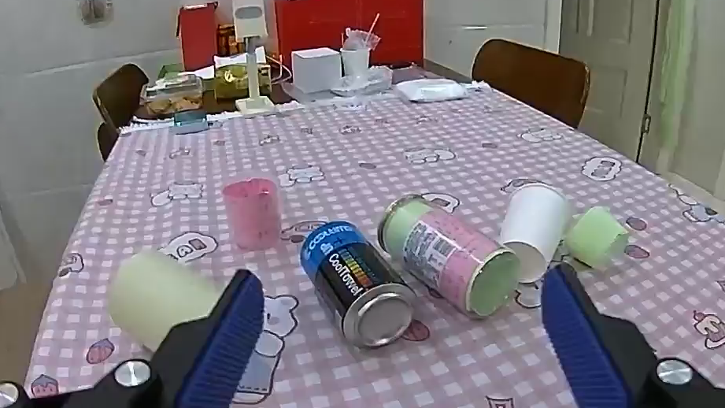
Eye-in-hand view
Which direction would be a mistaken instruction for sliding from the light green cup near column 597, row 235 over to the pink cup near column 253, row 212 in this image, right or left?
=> right
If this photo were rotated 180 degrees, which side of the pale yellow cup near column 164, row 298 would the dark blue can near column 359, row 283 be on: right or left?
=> left
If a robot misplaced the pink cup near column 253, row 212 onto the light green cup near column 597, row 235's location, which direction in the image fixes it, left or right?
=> left
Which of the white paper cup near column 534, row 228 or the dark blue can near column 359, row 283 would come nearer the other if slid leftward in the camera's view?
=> the white paper cup
